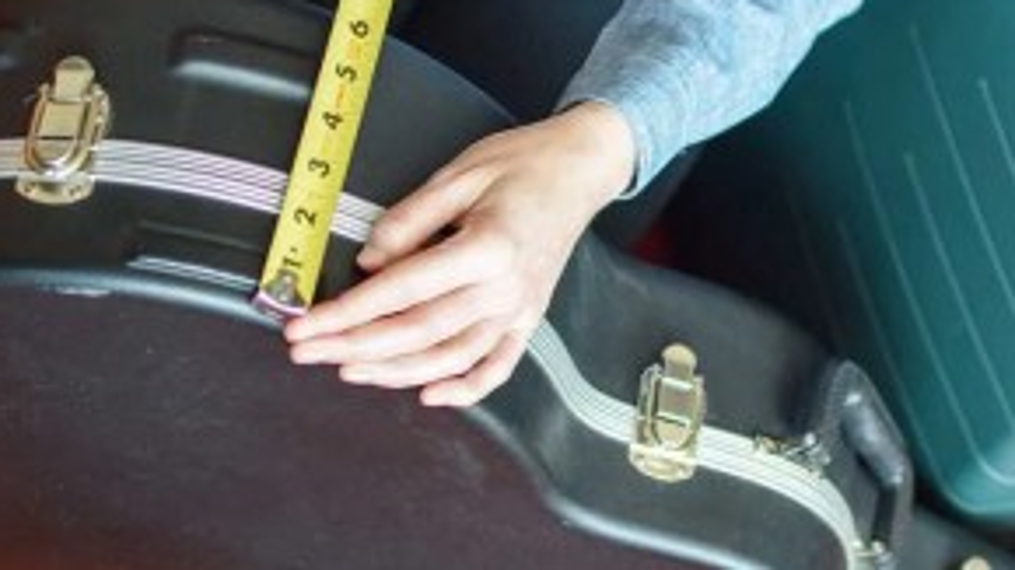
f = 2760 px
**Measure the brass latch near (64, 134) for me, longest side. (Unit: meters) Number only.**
0.07

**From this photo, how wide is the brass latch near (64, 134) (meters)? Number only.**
0.03

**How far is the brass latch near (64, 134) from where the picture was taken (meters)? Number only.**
1.27

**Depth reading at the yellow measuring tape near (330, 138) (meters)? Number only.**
1.29

